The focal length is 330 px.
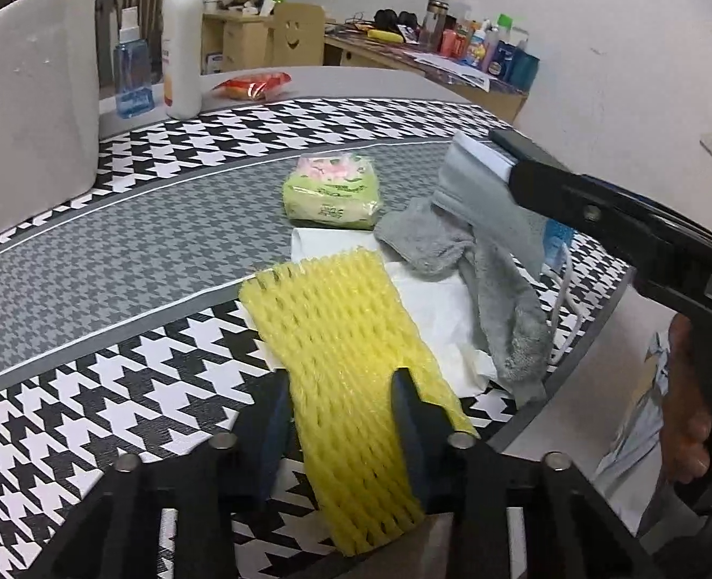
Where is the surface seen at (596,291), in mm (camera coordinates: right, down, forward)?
(198, 2, 220)

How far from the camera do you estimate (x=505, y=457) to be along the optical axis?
0.241ft

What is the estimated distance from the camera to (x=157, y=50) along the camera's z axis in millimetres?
2066

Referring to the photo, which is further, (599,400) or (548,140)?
(548,140)

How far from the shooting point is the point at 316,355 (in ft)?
0.39

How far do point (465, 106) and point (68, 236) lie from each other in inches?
21.95

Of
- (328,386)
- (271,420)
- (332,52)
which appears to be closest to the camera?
(271,420)

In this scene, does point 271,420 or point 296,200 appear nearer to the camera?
point 271,420

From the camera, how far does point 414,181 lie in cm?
25.2

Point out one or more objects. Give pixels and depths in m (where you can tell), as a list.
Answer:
- yellow foam net sleeve (339, 348)
- white tissue (435, 305): 0.165 m
- green tissue pack (333, 192): 0.190 m

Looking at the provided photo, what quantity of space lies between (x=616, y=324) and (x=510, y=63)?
3.616 feet

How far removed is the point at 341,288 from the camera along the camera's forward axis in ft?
0.44

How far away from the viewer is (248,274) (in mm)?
161

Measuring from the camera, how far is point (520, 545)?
97 mm

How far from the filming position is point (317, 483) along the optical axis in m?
0.10

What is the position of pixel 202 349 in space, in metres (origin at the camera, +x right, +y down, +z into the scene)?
(-0.066, 0.026, 0.130)

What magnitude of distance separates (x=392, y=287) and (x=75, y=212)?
217 mm

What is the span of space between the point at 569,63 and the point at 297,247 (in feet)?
3.94
